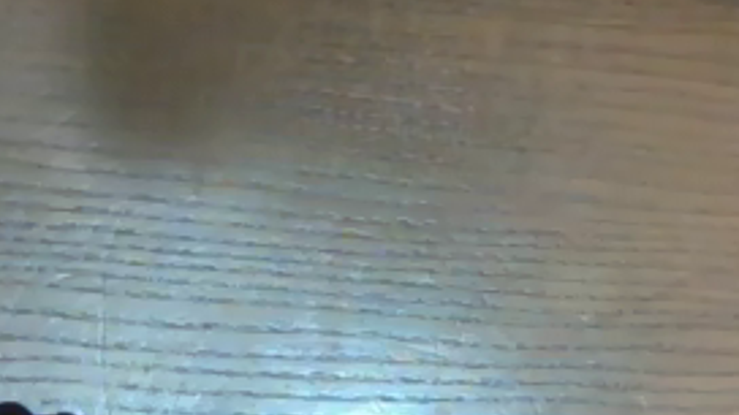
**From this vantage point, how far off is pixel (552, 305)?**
About 19.4 centimetres from the camera.

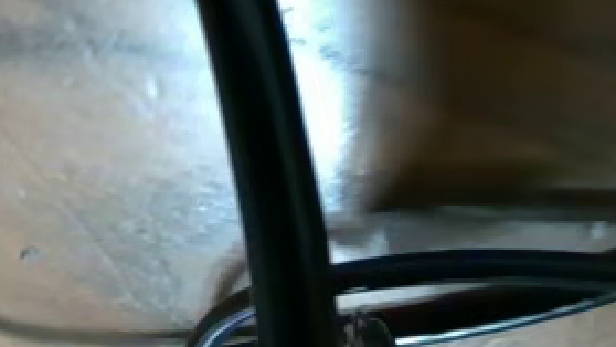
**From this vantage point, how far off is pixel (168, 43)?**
About 9.1 centimetres from the camera.

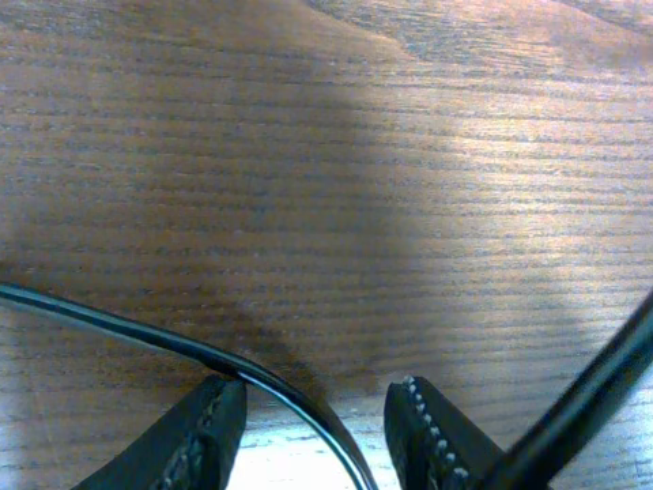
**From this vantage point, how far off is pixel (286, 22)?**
About 9.5 centimetres from the camera.

